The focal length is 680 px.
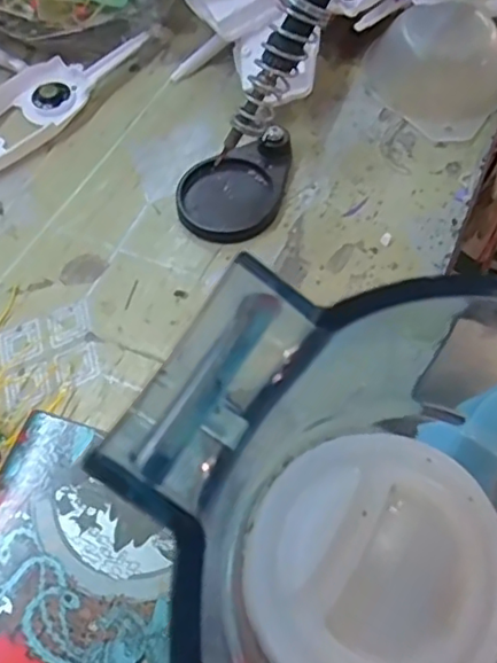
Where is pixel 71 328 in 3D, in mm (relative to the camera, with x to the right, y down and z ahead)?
(-106, -2, 413)

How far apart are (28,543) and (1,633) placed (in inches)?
1.23

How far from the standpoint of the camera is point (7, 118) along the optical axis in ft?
1.664

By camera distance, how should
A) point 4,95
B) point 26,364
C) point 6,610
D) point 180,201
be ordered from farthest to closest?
point 4,95, point 180,201, point 26,364, point 6,610

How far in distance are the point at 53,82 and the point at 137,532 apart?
375mm

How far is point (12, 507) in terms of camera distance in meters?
0.267

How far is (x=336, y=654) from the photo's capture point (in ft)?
0.233

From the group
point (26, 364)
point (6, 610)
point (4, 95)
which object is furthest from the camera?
point (4, 95)

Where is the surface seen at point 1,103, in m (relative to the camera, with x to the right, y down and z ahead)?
(-0.181, -0.168, 0.505)

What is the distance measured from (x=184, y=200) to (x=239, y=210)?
0.038 metres

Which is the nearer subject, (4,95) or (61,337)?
(61,337)

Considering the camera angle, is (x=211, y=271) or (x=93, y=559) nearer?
(x=93, y=559)

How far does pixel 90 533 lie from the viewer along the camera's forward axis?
26.0 cm

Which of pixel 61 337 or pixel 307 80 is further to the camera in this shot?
pixel 307 80

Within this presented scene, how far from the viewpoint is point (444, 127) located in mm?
473

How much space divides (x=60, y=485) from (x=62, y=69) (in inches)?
14.00

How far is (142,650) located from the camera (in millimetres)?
239

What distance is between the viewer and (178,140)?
0.491 metres

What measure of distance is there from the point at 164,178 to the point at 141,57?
129mm

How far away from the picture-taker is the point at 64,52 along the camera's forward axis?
0.533 meters

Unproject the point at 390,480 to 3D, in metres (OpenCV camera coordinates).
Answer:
(0.017, 0.017, 0.079)

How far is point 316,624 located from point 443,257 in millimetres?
377

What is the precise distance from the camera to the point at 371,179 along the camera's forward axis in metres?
0.455
